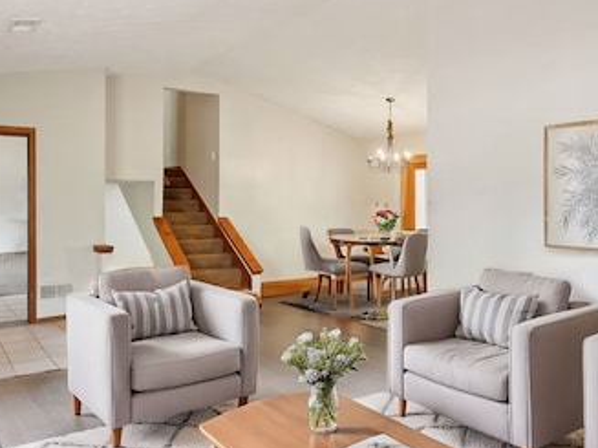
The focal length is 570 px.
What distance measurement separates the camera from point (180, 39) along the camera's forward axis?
17.2 feet

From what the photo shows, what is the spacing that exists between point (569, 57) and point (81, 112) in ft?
15.1

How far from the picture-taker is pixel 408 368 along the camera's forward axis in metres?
3.52

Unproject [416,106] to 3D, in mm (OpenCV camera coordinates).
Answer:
(1429, -1488, 7532)

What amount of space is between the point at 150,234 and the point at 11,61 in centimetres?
286

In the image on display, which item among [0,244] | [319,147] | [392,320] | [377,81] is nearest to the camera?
[392,320]

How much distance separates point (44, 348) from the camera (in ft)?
15.7

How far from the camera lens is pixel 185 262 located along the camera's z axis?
6.64 metres

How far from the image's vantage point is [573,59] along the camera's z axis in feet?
12.4

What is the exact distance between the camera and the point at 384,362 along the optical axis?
475cm

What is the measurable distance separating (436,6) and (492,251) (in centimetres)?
189

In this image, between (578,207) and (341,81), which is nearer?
(578,207)

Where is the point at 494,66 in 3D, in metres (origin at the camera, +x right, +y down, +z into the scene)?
(1.32, -1.09, 4.19)

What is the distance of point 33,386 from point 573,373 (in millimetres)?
3284

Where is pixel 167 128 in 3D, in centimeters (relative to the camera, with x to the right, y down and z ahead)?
(-213, -153, 891)

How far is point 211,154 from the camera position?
7.85 m

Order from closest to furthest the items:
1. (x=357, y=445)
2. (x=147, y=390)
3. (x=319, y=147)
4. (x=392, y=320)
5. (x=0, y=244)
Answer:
(x=357, y=445), (x=147, y=390), (x=392, y=320), (x=0, y=244), (x=319, y=147)

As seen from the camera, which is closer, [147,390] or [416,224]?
[147,390]

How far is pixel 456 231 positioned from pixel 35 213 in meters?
4.13

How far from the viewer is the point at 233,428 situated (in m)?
2.34

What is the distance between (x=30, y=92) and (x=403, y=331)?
177 inches

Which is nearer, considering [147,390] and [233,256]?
[147,390]

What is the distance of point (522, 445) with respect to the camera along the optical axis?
296cm
